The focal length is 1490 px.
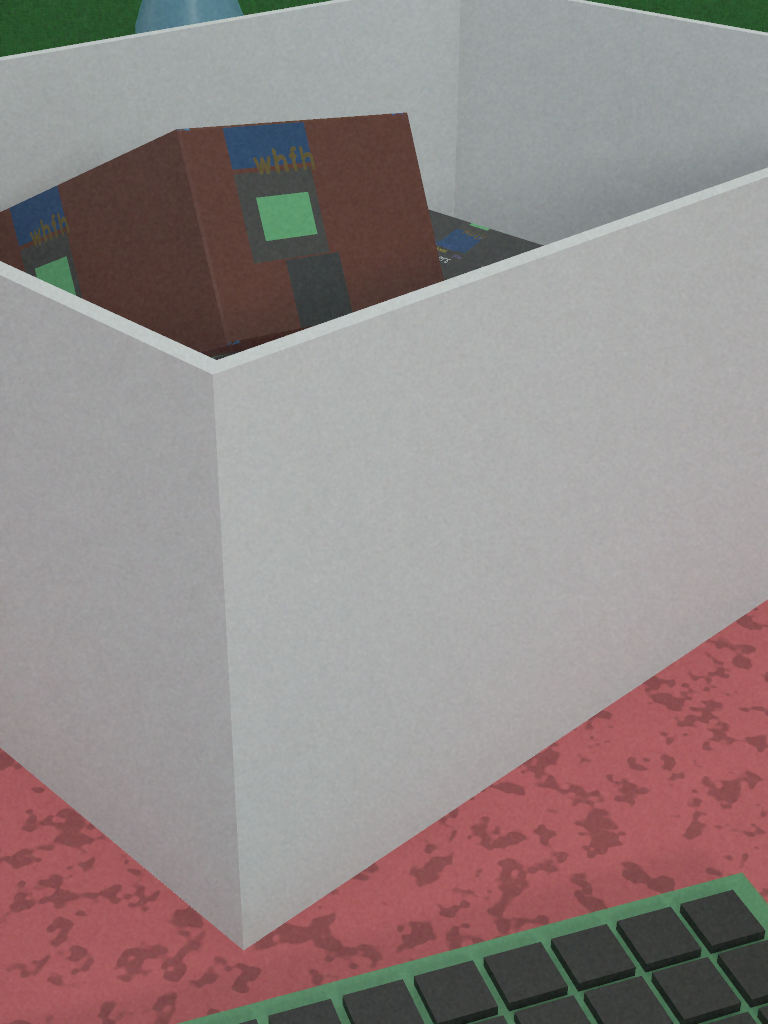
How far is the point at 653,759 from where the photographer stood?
47.7 centimetres

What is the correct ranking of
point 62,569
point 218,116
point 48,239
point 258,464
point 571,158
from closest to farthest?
point 258,464, point 62,569, point 48,239, point 218,116, point 571,158

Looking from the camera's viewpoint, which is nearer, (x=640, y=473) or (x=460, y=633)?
(x=460, y=633)

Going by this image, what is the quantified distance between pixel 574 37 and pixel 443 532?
392 mm

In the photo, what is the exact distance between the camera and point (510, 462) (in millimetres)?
411

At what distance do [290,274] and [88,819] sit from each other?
0.585 ft

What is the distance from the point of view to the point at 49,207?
1.645 ft

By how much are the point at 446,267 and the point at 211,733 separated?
30.3 centimetres

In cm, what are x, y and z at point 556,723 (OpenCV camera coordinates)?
(5.6, 6.8, 48.1)

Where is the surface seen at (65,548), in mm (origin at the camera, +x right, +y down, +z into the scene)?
(-85, 10, 399)

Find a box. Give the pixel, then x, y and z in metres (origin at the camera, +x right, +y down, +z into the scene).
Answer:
(237, 229), at (-0.045, -0.086, 0.455)

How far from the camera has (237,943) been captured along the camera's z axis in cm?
40.5

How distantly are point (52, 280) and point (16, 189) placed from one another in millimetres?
118

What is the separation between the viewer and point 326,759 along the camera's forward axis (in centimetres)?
40.0

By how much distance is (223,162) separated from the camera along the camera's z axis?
0.453 meters

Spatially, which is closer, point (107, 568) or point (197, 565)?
point (197, 565)

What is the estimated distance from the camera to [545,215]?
2.489 ft

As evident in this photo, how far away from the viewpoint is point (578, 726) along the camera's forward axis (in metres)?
0.492
